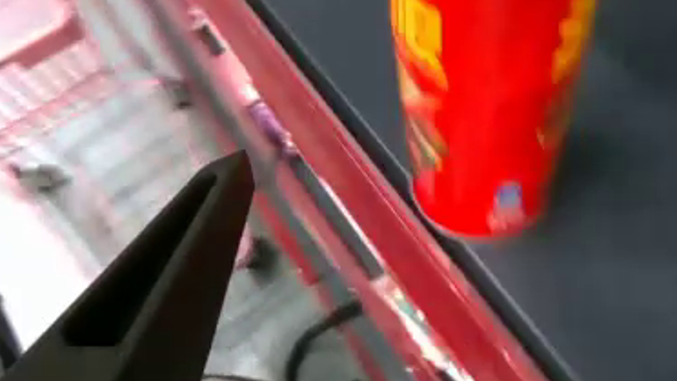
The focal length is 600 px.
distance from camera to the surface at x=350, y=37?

About 14.2 inches.

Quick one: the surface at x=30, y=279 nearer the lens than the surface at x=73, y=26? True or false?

False.

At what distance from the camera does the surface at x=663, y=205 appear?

About 10.5 inches.

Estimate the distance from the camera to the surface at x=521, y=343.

About 9.9 inches.

